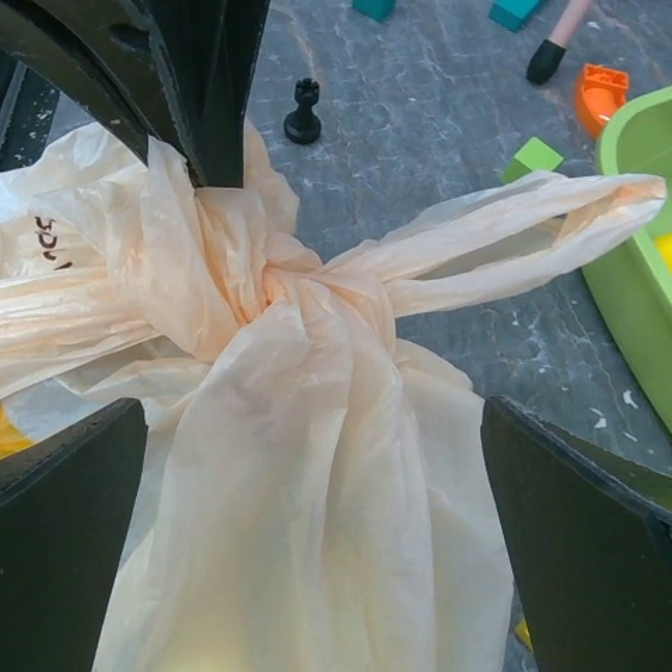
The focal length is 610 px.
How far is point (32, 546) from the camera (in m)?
0.09
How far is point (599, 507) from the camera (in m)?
0.09
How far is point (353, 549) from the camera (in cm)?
18.0
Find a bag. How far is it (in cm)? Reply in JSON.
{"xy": [315, 462], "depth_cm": 17.0}
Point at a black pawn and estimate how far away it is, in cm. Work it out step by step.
Pixel: (303, 112)
Edge pixels: (302, 79), (302, 144)
Size in the image = 144 - 79 = 65 px
Actual size ≈ 4.0 cm
Distance from the camera = focal length * actual size / size in the image = 610 * 4.0 / 65 = 37.5 cm
